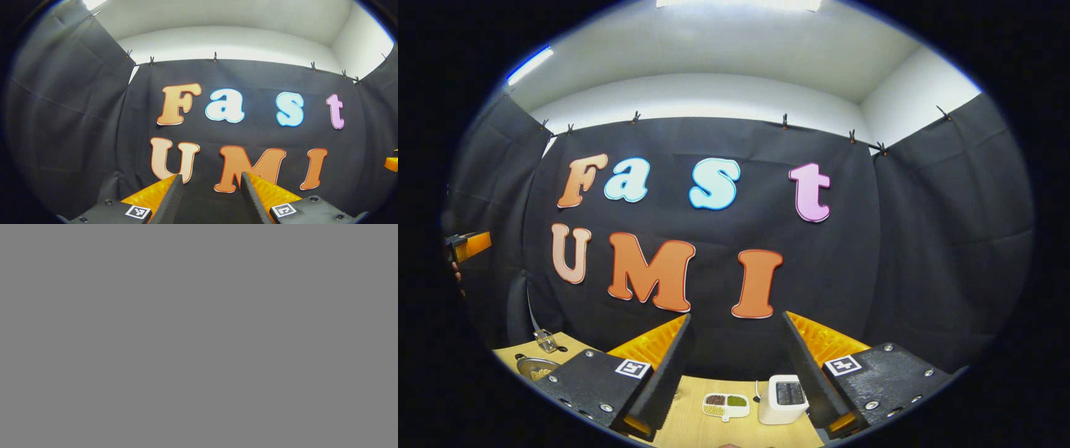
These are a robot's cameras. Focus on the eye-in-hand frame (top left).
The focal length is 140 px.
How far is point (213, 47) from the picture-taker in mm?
1263

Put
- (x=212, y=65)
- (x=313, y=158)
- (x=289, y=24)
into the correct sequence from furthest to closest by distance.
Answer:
(x=289, y=24), (x=212, y=65), (x=313, y=158)

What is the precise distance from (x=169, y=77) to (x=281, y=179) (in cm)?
87.2

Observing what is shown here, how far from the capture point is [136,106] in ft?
2.55

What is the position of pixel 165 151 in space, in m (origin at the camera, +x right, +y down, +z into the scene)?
(-0.178, 0.234, 0.664)

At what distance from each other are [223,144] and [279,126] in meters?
0.28

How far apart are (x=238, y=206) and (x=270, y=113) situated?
1.805 feet

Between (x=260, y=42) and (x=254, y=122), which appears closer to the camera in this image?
(x=254, y=122)

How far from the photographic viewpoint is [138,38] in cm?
157.9

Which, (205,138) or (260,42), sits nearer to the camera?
(205,138)

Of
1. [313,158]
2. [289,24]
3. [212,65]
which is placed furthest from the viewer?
[289,24]

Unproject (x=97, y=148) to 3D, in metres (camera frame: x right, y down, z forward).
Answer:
(-0.581, 0.229, 0.581)

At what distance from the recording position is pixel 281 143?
1.665 feet

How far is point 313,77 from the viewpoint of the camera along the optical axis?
1.628 feet

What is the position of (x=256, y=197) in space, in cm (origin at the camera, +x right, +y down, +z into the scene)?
(4.3, 7.5, 7.8)

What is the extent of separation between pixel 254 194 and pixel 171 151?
24.39 inches

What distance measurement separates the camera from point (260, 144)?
1.758 ft

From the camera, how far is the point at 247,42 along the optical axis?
1.21 m

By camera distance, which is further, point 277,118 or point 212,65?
point 212,65

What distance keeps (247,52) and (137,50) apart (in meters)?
1.35

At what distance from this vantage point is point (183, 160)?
627 millimetres

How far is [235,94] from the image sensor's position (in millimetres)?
612

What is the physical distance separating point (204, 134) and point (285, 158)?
0.41 m
